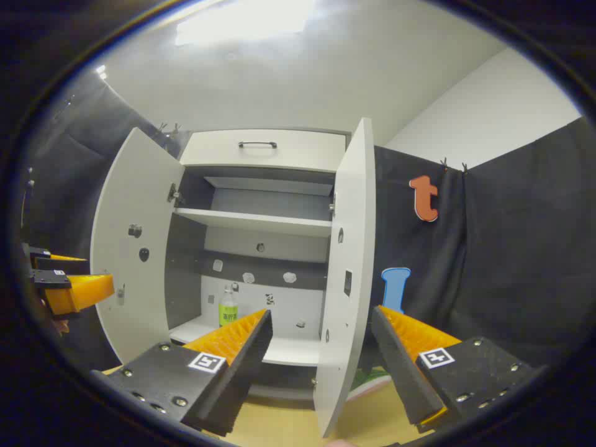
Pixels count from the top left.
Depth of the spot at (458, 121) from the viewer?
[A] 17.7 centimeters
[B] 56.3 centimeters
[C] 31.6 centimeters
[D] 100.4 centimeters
[D] 100.4 centimeters
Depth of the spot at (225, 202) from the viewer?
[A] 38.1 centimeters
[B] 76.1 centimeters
[B] 76.1 centimeters
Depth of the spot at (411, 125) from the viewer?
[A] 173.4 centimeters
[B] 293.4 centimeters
[A] 173.4 centimeters
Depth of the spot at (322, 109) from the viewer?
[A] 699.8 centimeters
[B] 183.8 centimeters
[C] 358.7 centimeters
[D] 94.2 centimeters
[B] 183.8 centimeters
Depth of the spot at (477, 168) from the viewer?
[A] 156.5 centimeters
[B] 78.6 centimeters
[B] 78.6 centimeters
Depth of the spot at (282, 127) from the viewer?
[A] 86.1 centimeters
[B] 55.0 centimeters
[B] 55.0 centimeters
